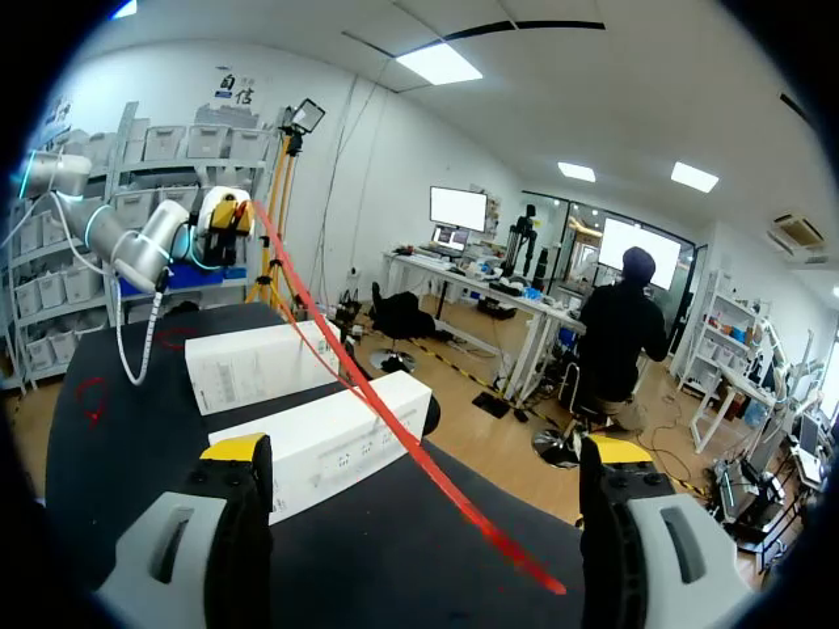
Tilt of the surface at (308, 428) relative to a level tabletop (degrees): 2
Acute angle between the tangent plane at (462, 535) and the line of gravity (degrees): 90
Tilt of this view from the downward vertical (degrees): 70
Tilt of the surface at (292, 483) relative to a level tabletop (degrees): 89
